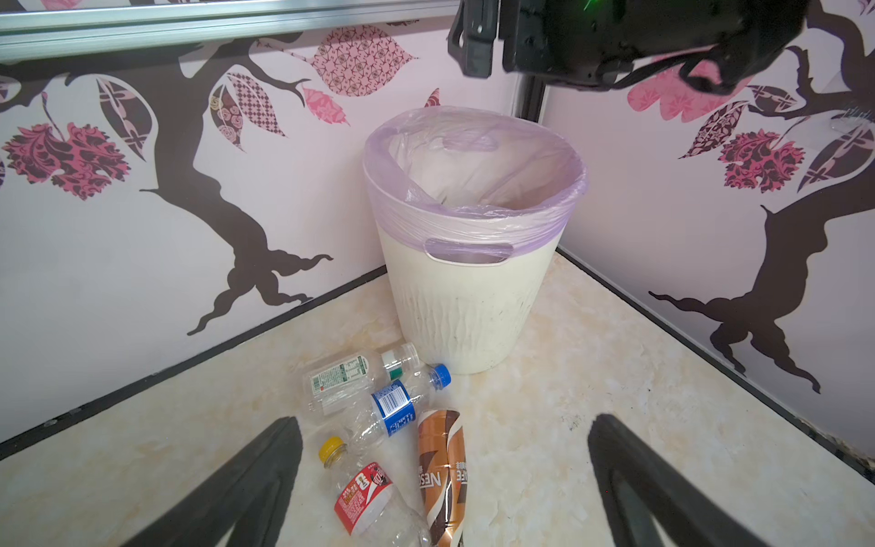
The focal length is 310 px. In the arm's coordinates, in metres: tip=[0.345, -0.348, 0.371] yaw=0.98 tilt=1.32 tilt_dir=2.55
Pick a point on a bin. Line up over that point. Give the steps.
Bin: pixel (474, 303)
Where the gripper would land: below the image
Gap right in the image ≈ 0.042 m
Gap up in the image ≈ 0.199 m
Image right, in the arm's axes = (cos(yaw), sin(yaw)) = (cos(0.98), sin(0.98)) = (0.557, 0.830)
Image up, in the arm's axes = (-sin(yaw), cos(yaw)) = (-0.830, 0.557)
Move = gap right × image right + gap up × image up = 0.042 × (0.557, 0.830) + 0.199 × (-0.830, 0.557) = (-0.142, 0.146) m
Target = tip + move = (0.345, -0.348) + (-0.142, 0.146) = (0.203, -0.202) m
Length of the move = √((-0.142)² + 0.146²) = 0.204 m
Already lined up (within 0.02 m)? 0.204 ≥ 0.02, so no
